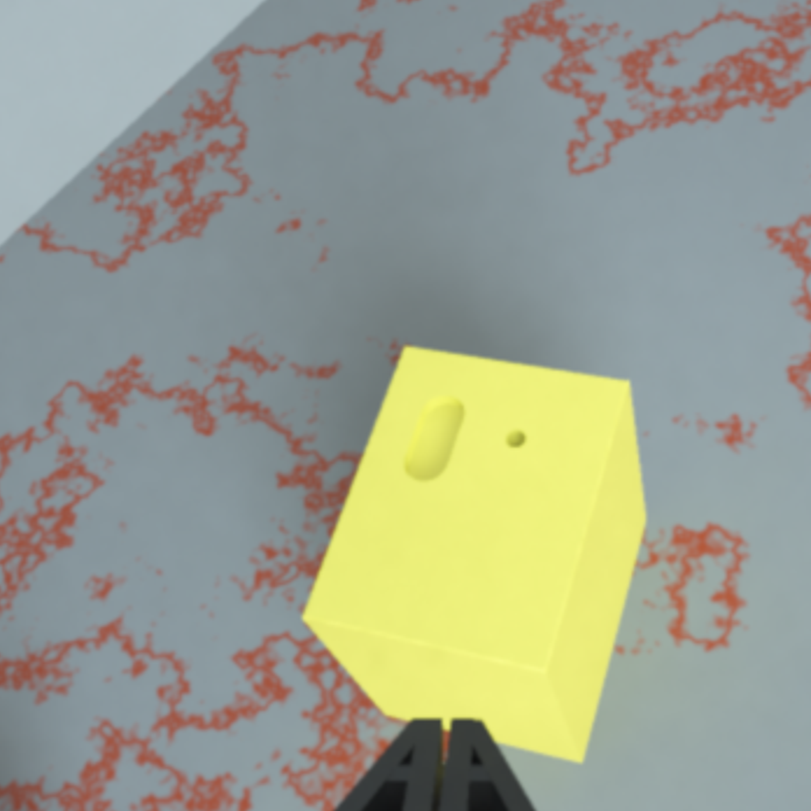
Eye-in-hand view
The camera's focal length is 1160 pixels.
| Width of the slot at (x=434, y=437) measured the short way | 0.010m |
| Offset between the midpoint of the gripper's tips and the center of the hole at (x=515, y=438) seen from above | 0.085m |
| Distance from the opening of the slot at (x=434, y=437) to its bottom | 0.003m |
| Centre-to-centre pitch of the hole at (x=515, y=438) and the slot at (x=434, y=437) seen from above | 0.018m |
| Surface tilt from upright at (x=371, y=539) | 90° |
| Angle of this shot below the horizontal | 55° |
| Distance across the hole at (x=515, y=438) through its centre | 0.004m |
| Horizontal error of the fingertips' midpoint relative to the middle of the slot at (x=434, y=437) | 0.088m |
